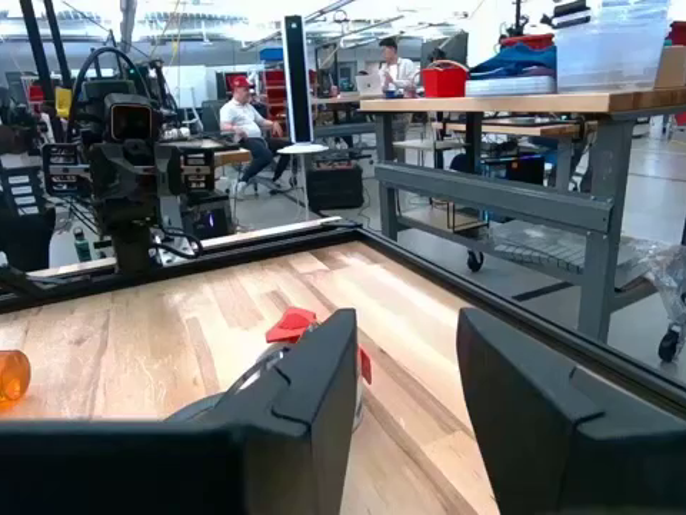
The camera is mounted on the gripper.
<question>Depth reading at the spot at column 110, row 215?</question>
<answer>About 641mm</answer>
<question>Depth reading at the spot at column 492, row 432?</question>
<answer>About 87mm</answer>
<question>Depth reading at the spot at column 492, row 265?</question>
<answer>About 2858mm</answer>
